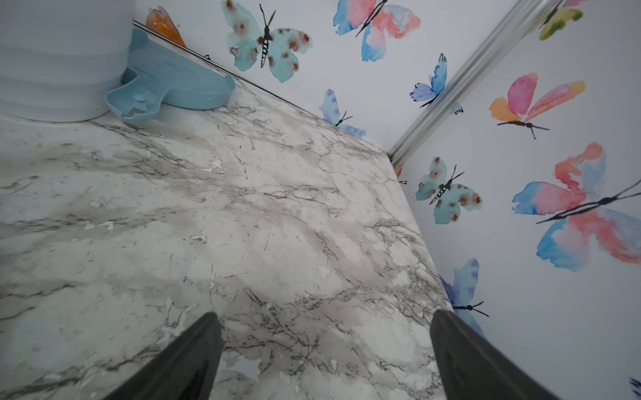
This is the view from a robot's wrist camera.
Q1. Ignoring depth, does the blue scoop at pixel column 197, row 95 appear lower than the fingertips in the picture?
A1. no

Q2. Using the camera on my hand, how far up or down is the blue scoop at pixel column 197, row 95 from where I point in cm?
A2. up by 7

